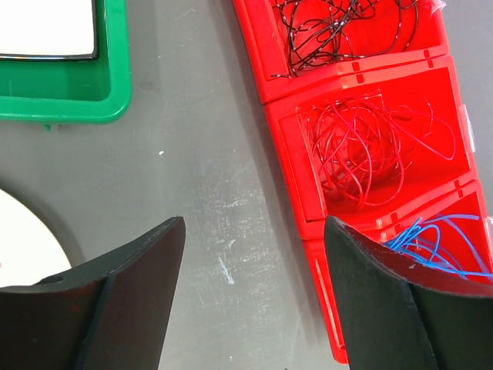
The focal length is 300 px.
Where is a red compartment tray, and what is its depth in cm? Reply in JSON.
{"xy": [466, 200], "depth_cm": 28.6}
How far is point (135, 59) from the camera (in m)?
0.235
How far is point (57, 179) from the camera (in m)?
0.211
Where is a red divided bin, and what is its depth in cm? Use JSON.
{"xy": [432, 176], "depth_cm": 29.8}
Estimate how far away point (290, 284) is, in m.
0.286
